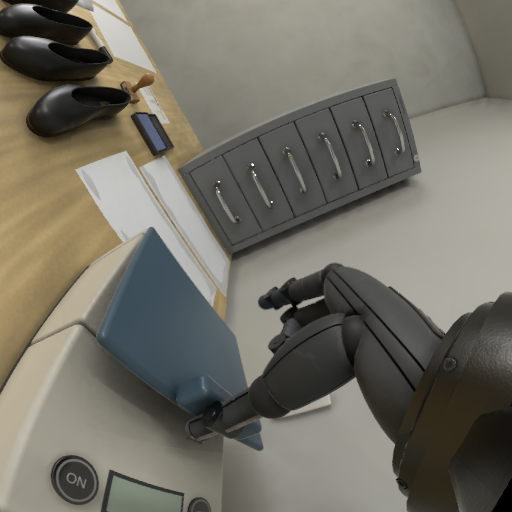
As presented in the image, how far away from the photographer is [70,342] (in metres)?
0.094

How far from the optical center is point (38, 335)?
0.125m

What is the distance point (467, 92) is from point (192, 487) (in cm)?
225.5

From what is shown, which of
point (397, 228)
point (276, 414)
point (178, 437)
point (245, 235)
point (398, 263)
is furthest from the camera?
point (245, 235)

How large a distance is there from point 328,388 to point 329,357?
0.012m

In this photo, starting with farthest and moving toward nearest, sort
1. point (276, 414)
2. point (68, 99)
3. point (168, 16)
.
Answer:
1. point (168, 16)
2. point (68, 99)
3. point (276, 414)

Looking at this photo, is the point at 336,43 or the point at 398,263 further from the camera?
the point at 336,43

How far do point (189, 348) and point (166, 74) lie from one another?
1.517 m

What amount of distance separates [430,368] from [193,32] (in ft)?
5.320

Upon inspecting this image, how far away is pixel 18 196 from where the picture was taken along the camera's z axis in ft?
0.524

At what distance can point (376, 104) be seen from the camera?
0.504 m

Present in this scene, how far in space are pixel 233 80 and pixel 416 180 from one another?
1.087 m

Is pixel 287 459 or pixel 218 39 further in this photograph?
pixel 218 39

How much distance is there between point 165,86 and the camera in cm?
75.9

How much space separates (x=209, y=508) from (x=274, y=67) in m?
1.574

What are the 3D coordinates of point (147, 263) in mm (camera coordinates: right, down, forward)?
(-70, 5, 153)

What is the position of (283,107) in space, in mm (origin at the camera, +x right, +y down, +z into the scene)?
(154, -830, 1235)

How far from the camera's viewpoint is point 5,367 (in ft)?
0.340

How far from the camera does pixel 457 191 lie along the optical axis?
493mm

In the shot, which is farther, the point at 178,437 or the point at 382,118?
the point at 382,118

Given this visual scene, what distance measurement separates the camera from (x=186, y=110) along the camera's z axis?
1.224m

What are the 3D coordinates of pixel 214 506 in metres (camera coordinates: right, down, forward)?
(-0.029, 0.173, 0.110)

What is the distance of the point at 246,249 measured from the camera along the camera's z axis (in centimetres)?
76.7
